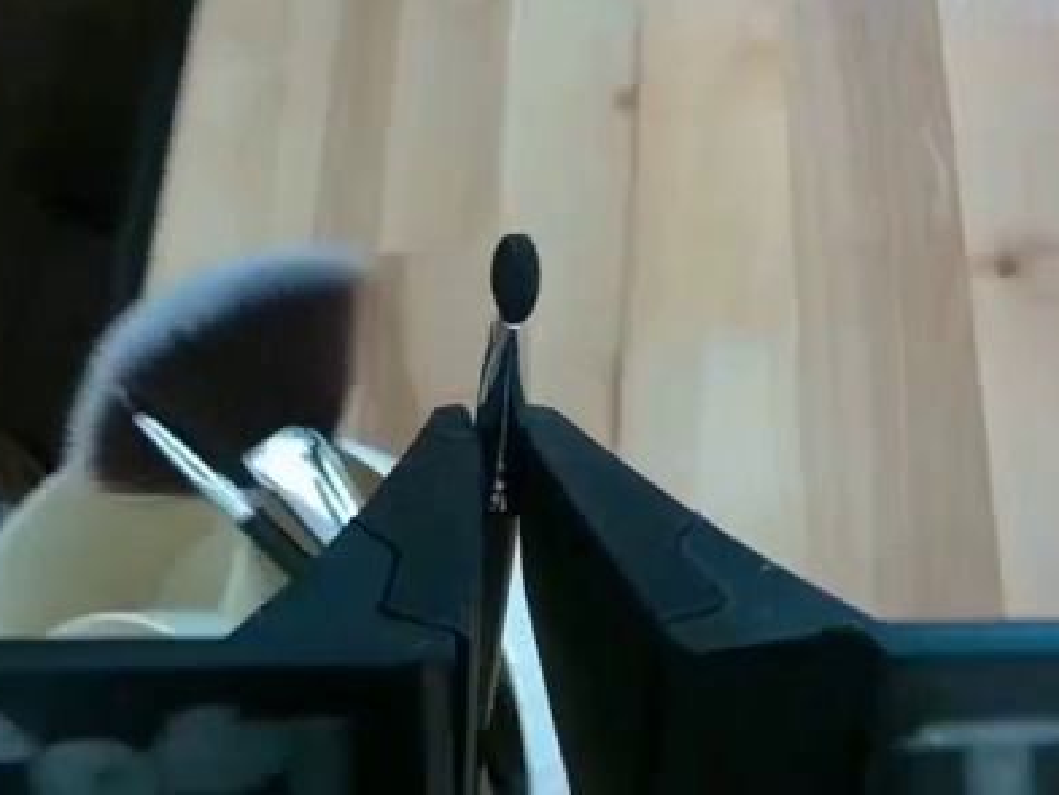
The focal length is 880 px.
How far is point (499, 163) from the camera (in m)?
0.30
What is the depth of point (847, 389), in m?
0.24
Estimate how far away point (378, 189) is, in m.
0.31
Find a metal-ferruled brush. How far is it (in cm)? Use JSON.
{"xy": [222, 359], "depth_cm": 17.2}
